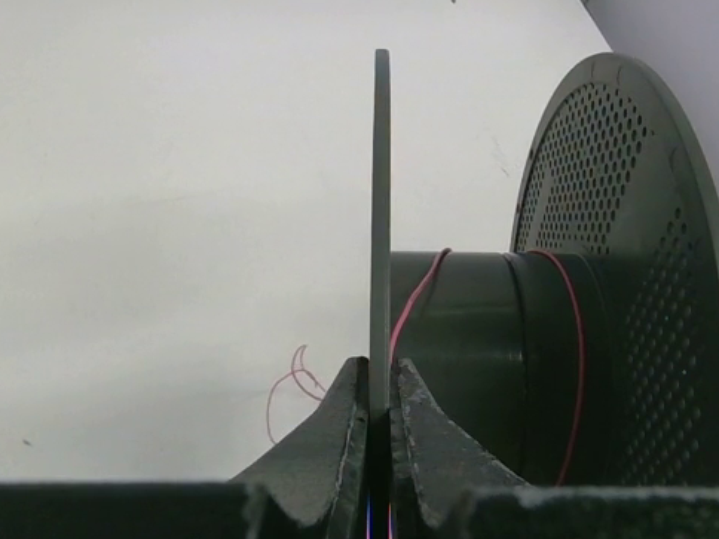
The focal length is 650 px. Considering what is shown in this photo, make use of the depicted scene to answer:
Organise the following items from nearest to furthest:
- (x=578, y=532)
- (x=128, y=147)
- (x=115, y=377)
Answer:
(x=578, y=532), (x=115, y=377), (x=128, y=147)

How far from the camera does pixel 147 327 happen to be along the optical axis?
0.52 meters

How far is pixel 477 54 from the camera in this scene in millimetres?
798

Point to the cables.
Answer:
(581,360)

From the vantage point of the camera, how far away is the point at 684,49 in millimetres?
842

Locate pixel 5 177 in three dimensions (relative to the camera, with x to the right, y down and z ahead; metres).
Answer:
(-0.286, -0.074, 0.537)

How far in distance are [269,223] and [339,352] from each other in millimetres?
136

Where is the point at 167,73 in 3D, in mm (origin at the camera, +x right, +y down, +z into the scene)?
(-184, -188, 636)

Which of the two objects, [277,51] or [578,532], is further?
[277,51]

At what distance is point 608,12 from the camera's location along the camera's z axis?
36.56 inches

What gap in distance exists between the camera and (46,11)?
2.049 feet

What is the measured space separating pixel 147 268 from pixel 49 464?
16.7cm

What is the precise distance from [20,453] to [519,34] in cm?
73.5

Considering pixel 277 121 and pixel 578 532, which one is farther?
pixel 277 121

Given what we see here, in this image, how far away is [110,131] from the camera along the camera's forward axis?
58.6 cm

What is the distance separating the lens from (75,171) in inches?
21.98

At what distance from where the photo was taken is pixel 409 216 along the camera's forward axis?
0.65 metres

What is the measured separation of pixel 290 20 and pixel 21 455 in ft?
1.68
